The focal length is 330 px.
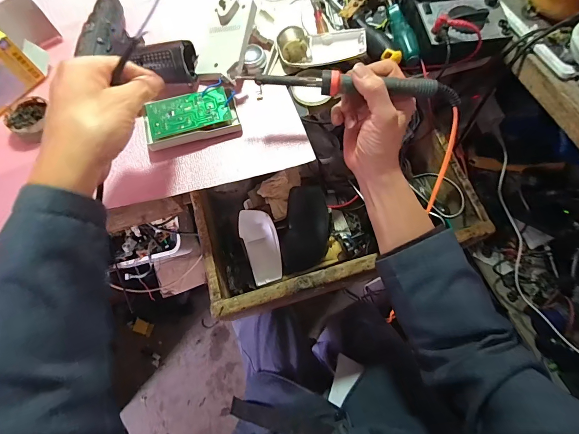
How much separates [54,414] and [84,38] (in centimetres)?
41.8

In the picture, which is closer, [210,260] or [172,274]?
[210,260]

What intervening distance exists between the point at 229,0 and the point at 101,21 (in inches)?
6.74

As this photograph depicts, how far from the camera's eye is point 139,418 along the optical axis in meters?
0.975

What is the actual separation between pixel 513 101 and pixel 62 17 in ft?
2.824

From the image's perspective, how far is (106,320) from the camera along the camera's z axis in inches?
10.67

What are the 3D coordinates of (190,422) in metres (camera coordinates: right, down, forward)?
(-0.296, 0.616, 0.974)

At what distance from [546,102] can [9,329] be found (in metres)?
0.613

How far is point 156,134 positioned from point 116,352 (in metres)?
0.895

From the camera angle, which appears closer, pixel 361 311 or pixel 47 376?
pixel 47 376

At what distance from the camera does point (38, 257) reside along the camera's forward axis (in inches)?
9.04

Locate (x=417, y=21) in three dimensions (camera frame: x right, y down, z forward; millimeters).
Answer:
(169, -259, 430)

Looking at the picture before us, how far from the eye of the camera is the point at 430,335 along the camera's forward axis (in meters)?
0.368

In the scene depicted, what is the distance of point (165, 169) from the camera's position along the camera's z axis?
40.0 centimetres

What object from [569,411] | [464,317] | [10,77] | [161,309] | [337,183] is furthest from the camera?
[161,309]

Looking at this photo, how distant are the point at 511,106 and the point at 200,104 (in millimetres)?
689

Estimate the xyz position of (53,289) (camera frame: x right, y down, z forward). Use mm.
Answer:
(-170, 52, 234)

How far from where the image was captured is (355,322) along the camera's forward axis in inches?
25.35

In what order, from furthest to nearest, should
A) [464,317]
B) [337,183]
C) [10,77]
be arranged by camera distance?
1. [337,183]
2. [10,77]
3. [464,317]

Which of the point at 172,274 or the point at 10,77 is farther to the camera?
the point at 172,274

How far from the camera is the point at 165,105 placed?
0.399 meters

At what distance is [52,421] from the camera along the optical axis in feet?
0.737

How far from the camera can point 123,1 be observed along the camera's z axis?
0.503 meters
